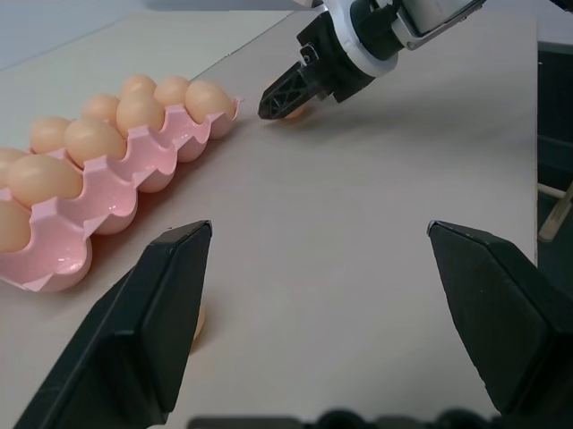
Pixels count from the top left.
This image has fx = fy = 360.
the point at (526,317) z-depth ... 0.06 metres.
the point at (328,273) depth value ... 0.21 metres.
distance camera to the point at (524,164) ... 0.26 metres.
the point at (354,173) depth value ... 0.27 metres.
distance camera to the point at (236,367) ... 0.17 metres.
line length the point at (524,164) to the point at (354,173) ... 0.12 metres.
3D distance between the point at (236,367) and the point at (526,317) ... 0.14 metres.
